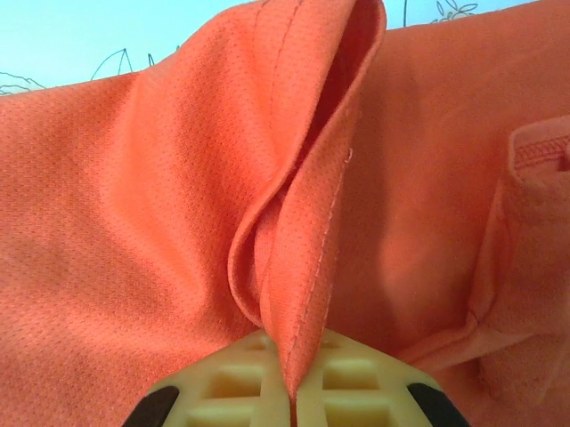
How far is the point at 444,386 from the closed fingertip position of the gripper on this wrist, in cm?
6.5

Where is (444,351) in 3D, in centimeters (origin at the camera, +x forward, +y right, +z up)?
(11.7, 5.3, -4.7)

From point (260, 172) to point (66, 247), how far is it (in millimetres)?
55

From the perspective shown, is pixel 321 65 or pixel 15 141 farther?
pixel 15 141

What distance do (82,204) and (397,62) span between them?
11.0 cm

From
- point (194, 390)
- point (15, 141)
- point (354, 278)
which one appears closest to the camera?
point (194, 390)

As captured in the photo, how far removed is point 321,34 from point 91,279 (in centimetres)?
8.2

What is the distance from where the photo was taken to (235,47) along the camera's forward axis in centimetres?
7.6

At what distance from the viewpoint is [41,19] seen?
106 mm

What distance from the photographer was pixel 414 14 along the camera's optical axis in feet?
0.43

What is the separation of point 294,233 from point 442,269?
7.5 centimetres

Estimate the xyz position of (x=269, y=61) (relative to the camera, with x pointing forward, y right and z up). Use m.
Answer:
(0.072, -0.004, 0.031)

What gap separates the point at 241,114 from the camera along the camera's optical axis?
0.08 metres

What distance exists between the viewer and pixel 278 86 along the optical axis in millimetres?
70

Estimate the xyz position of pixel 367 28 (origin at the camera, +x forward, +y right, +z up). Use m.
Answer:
(0.073, 0.017, 0.039)

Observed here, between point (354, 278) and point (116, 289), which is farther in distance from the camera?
point (354, 278)

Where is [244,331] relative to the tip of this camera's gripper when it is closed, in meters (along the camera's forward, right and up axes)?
(0.002, -0.013, 0.003)

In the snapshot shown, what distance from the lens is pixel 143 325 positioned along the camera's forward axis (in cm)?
9.1

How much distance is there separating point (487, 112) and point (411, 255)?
0.06 meters

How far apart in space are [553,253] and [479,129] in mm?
50

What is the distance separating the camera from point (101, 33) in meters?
0.11

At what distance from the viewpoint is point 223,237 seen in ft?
0.29

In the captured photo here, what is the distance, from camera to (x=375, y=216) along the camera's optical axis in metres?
0.12

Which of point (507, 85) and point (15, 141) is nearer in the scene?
point (15, 141)

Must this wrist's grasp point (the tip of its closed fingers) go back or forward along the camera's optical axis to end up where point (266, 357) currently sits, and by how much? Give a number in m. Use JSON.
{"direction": "back", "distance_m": 0.019}

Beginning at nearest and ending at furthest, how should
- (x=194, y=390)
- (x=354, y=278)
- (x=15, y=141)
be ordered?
(x=194, y=390) < (x=15, y=141) < (x=354, y=278)

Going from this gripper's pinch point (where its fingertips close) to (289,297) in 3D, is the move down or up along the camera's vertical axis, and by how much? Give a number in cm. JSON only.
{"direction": "up", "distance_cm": 1.9}
